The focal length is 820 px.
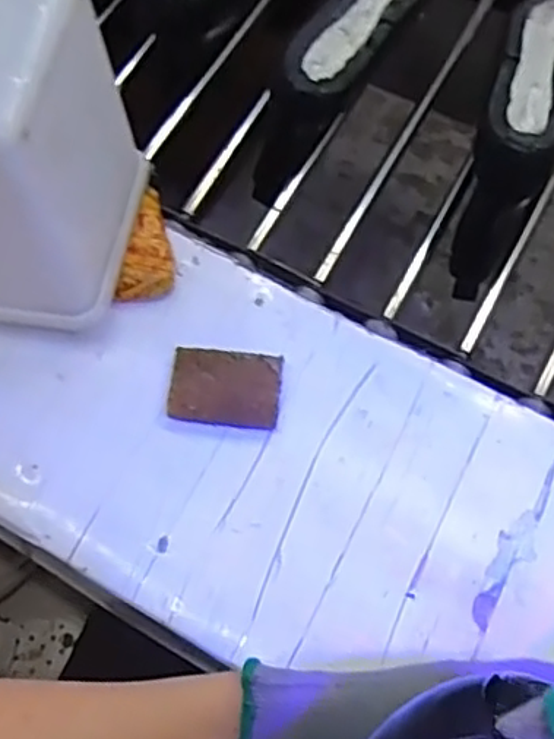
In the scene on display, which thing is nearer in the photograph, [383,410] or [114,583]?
[114,583]

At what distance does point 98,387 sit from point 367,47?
0.328 meters

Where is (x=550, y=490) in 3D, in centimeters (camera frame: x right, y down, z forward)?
(16.6, 7.5, 50.2)

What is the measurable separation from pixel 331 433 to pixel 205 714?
0.242 meters

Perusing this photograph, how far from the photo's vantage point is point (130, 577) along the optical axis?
0.472 metres

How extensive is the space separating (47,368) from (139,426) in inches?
3.00

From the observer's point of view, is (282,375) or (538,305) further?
(538,305)

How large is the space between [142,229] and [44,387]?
126 millimetres

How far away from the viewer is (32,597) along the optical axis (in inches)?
47.23

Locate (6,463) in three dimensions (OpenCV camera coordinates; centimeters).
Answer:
(-16.8, 5.9, 49.9)

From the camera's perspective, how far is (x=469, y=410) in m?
0.525

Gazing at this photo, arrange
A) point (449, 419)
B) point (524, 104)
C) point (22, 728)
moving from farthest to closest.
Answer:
1. point (524, 104)
2. point (449, 419)
3. point (22, 728)

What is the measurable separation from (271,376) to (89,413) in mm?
119

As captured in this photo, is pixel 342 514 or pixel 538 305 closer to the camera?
pixel 342 514

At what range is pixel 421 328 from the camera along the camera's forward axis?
0.793 meters

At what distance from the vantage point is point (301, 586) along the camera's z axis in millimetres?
471

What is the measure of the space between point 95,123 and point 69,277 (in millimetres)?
90

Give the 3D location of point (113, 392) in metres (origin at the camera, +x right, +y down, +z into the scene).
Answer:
(-0.107, 0.016, 0.529)

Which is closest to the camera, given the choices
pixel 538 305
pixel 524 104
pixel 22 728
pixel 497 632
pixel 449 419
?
pixel 22 728

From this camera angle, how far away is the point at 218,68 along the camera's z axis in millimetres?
709

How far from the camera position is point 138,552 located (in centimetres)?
47.7

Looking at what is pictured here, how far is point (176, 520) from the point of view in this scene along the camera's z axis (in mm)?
489

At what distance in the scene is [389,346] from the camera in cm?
54.7
